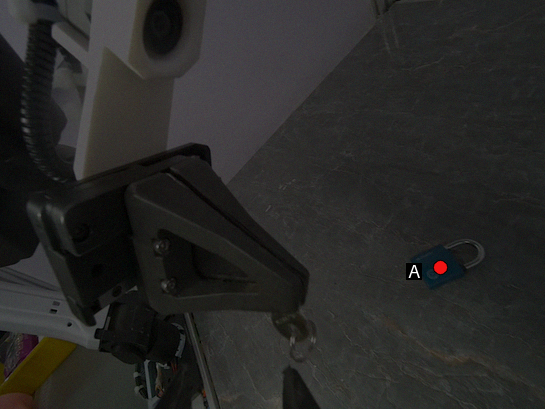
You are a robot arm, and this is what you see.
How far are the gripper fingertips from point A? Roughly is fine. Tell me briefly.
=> Around 291 millimeters, I'd say.
